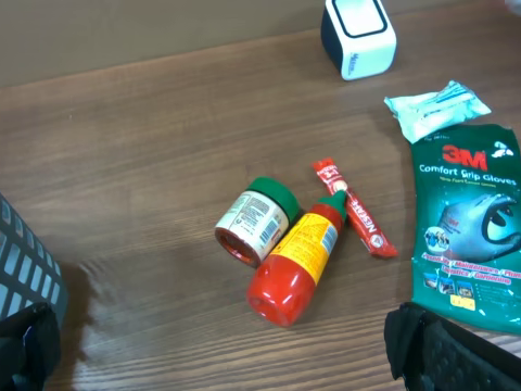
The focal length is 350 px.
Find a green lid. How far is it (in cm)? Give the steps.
Position in the image: (264, 185)
Endpoints: (255, 179), (298, 212)
Size in the image = sqrt((298 - 255)^2 + (212 - 179)^2) = 54 px
Physical size: about 6.2 cm
Depth = focal length * physical size / size in the image = 350 * 6.2 / 54 = 40.2 cm
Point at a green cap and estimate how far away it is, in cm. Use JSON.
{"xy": [337, 200], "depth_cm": 42.5}
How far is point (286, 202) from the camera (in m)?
0.392
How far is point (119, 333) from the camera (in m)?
0.384
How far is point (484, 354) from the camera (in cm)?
6.5
